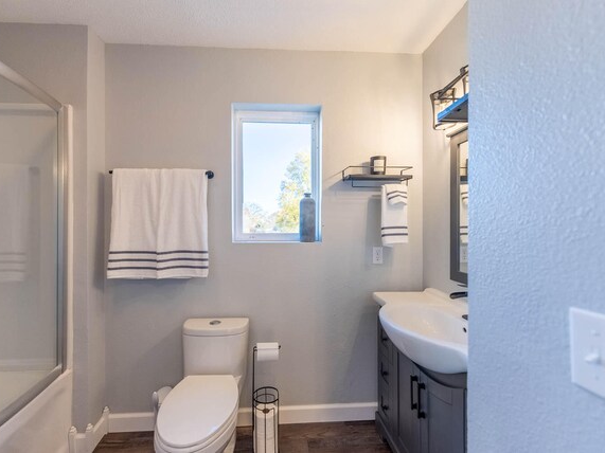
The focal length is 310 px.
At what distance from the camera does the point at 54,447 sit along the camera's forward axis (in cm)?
156

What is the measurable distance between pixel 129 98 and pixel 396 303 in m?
1.97

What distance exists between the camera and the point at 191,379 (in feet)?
5.32

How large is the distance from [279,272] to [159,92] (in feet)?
4.39

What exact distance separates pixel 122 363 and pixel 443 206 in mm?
2124

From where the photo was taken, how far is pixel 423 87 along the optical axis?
205 cm

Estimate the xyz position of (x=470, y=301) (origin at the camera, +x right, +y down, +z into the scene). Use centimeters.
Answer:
(37, 17, 71)

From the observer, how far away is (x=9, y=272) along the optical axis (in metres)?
1.55

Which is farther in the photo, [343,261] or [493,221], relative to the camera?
[343,261]

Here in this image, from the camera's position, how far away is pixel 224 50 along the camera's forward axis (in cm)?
194

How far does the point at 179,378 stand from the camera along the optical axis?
6.30 feet

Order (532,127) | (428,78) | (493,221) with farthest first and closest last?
(428,78) → (493,221) → (532,127)

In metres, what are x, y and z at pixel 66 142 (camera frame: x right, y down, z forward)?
(-1.29, -0.46, 1.67)

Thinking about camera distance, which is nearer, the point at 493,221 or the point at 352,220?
the point at 493,221

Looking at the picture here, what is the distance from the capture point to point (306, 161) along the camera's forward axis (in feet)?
7.04

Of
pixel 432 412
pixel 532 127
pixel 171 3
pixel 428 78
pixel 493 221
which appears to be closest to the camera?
pixel 532 127

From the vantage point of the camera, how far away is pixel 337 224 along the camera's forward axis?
79.2 inches

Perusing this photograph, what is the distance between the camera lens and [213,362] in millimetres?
1728

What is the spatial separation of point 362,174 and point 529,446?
1.63 meters

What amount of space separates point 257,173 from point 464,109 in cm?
125

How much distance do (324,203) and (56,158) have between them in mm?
1531

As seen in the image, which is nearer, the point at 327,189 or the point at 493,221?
the point at 493,221

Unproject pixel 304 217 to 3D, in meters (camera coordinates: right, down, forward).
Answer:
(0.01, -0.06, 2.02)
